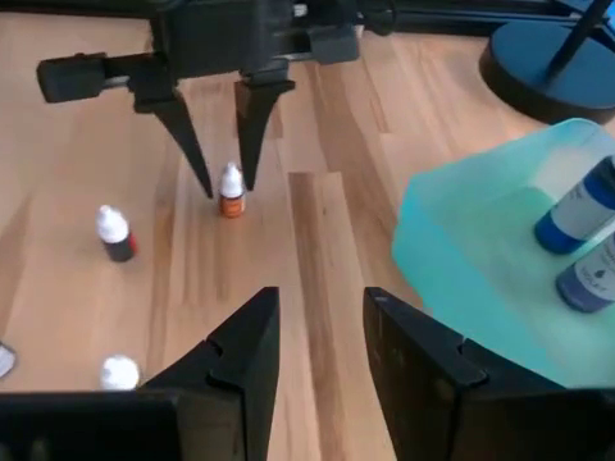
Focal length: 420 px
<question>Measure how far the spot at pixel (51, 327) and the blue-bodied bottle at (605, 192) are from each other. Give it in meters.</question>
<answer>about 0.358 m</answer>
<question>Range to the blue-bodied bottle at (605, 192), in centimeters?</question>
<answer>about 27.6 cm</answer>
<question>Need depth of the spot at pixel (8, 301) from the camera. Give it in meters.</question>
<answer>about 0.247 m</answer>
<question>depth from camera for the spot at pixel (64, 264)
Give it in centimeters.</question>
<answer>about 26.6 cm</answer>
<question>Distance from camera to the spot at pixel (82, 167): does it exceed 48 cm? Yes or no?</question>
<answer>no</answer>
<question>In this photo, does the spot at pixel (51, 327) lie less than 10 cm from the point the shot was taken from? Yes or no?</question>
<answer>no</answer>
